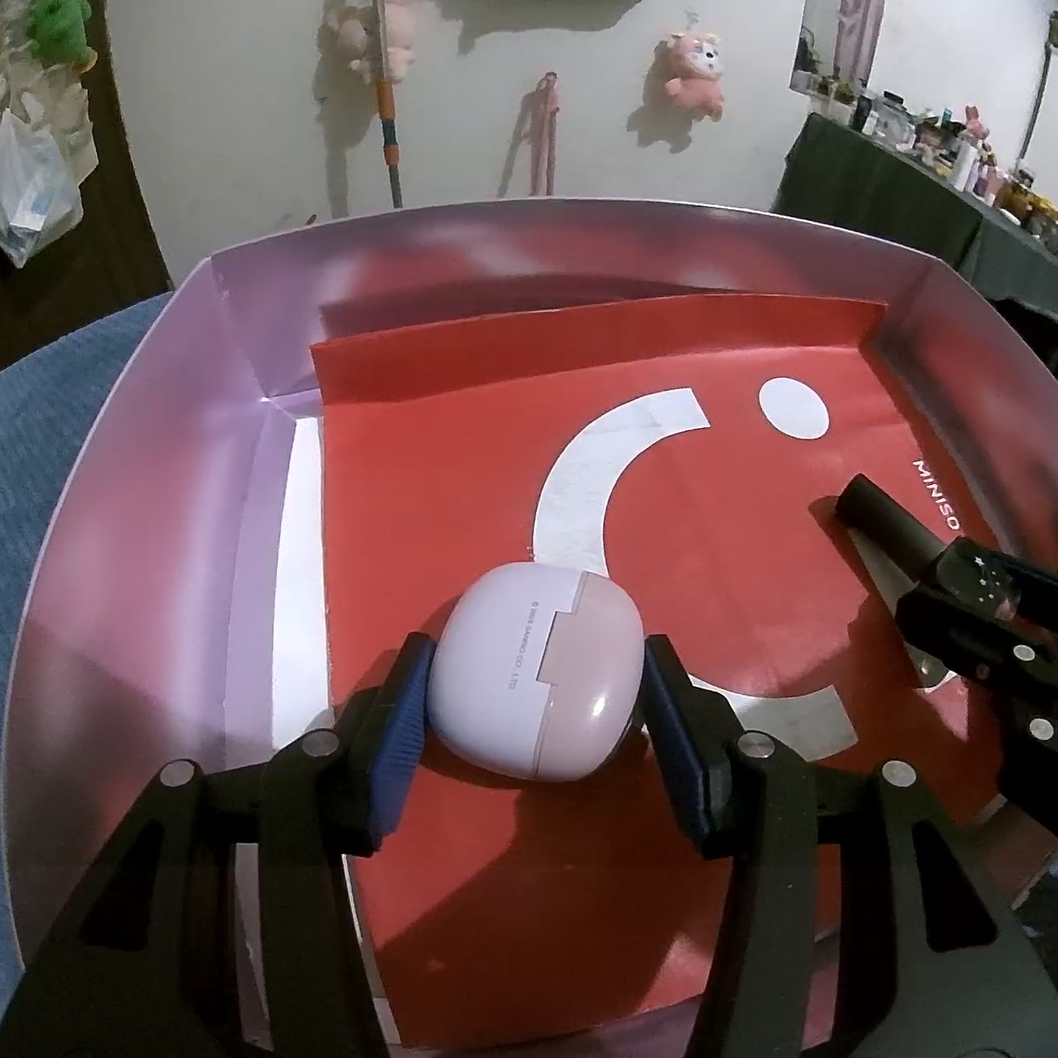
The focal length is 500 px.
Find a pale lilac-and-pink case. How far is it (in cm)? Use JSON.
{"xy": [531, 676], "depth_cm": 9.8}
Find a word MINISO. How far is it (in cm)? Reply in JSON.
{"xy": [938, 493], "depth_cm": 16.1}
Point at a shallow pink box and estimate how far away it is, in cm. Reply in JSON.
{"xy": [133, 505], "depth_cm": 9.3}
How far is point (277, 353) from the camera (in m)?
0.16
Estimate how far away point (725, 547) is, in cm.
14.8
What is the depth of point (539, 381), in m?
0.18
